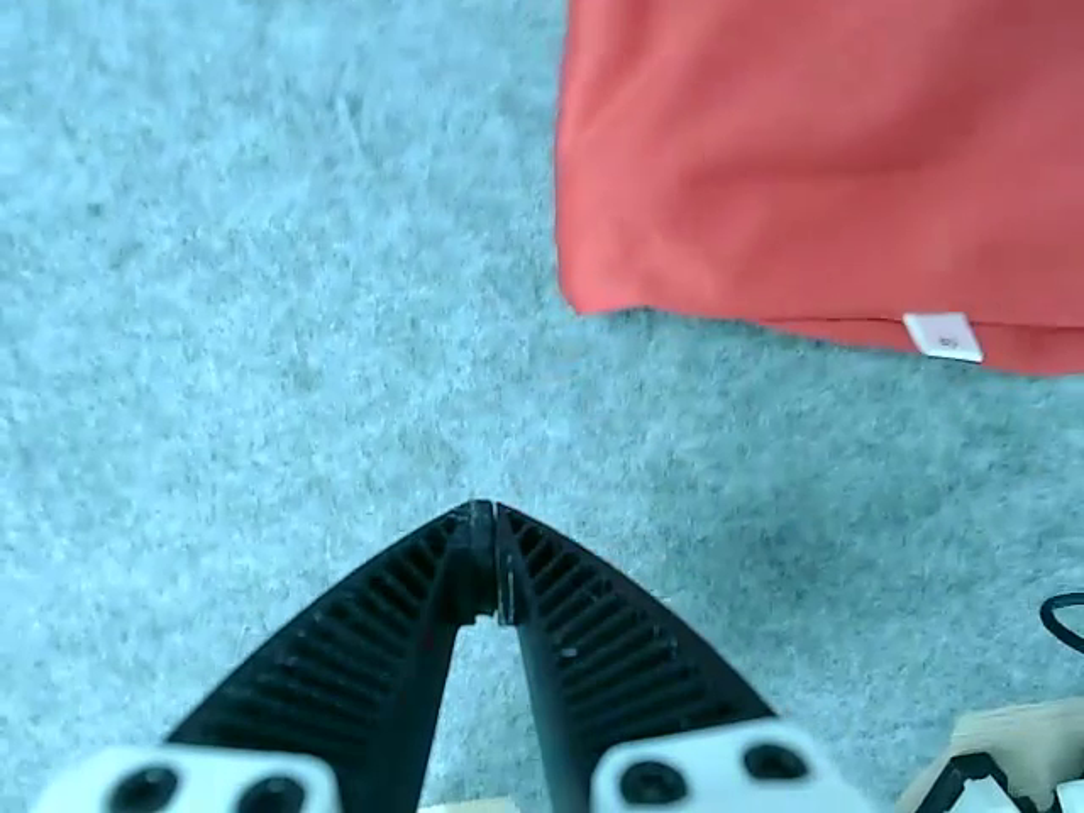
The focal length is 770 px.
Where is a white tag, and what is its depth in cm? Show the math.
Pixel: (939, 334)
Opposite edges: (912, 337), (974, 337)
Span in the image = 974 - 912 = 62 px
True span ~ 1.7 cm
Distance = focal length * true span / span in the image = 770 * 1.7 / 62 = 21.1 cm
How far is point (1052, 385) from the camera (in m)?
0.235
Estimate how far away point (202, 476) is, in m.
0.244
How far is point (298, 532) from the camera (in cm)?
25.0
